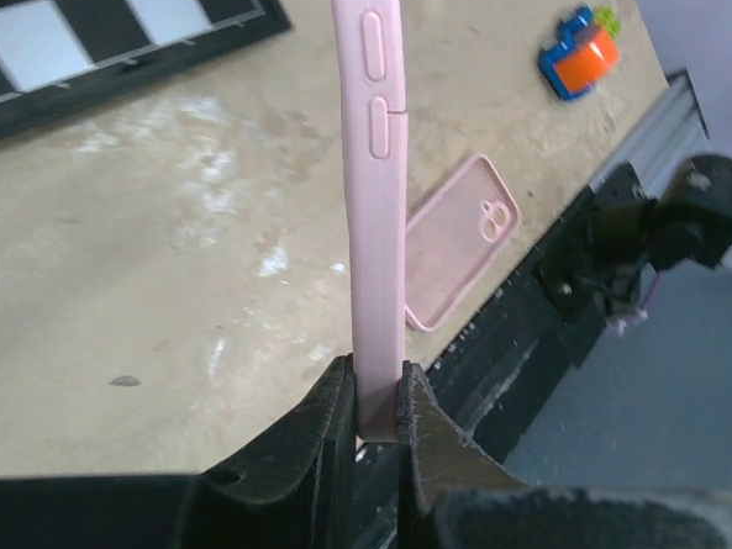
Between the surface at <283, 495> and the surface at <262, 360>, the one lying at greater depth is the surface at <262, 360>.
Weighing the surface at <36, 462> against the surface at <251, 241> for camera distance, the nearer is the surface at <36, 462>.
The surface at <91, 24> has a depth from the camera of 28.2 centimetres.
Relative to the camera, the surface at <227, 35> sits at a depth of 32.0 centimetres.
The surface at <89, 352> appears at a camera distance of 29.2 centimetres.
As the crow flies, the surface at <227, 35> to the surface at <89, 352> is 19.6 centimetres.
